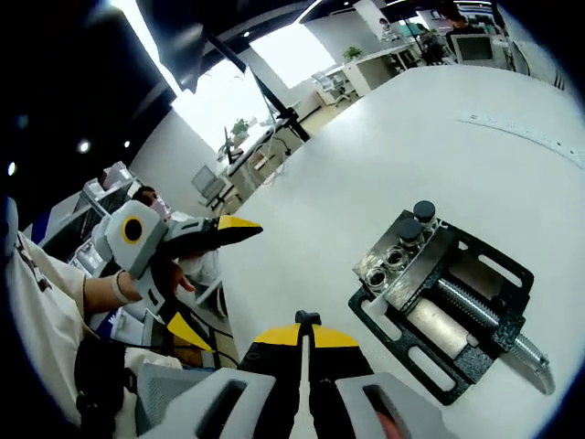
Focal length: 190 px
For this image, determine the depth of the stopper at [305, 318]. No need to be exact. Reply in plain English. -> Along the camera's viewing axis, the stopper at [305, 318] is 12 cm out.
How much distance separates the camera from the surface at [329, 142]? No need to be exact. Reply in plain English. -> The picture puts the surface at [329, 142] at a depth of 49 cm.
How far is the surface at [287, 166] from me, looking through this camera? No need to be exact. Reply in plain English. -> The surface at [287, 166] appears at a camera distance of 57 cm.
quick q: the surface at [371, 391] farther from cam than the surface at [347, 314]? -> no
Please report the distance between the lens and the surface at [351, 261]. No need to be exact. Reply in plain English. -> The surface at [351, 261] has a depth from the camera of 23 cm.
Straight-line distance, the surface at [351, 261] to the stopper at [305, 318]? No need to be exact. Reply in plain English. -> Going straight from the surface at [351, 261] to the stopper at [305, 318] covers 12 cm.
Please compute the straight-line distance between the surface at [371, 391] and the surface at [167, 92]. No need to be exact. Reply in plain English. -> The segment joining the surface at [371, 391] and the surface at [167, 92] has a length of 447 cm.
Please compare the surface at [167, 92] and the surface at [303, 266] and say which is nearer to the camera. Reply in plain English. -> The surface at [167, 92] and the surface at [303, 266] differ in depth, and the closer of them is the surface at [303, 266].
